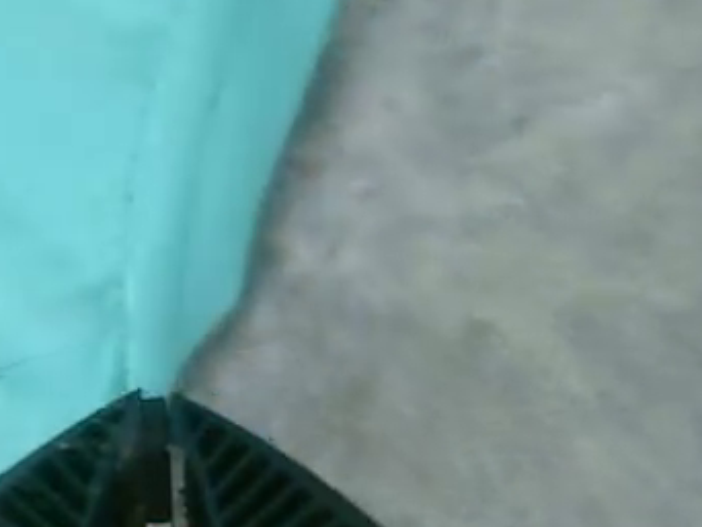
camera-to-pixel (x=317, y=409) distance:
15.8 cm
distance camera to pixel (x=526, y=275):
15.8 cm
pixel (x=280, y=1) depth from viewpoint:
13.2 cm
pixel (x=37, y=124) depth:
13.1 cm
